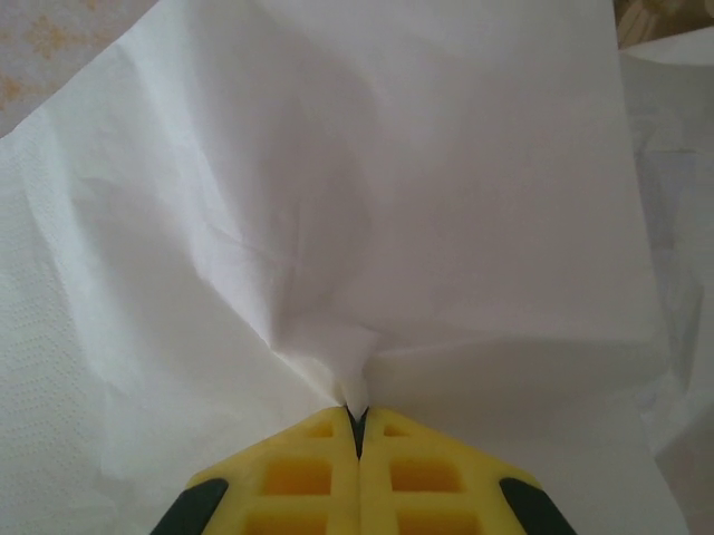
What's the distance from my viewpoint to point 341,428? (in inches)
3.1 inches

What's the distance from my viewpoint to point 430,482? (in inches)
2.8 inches

What's the distance from my viewpoint to point 417,506? (in inches)
2.2 inches

What's the distance from my viewpoint to point 248,479? (in inches)
2.4 inches

What's the distance from my viewpoint to point 268,456? (in inches)
2.7 inches

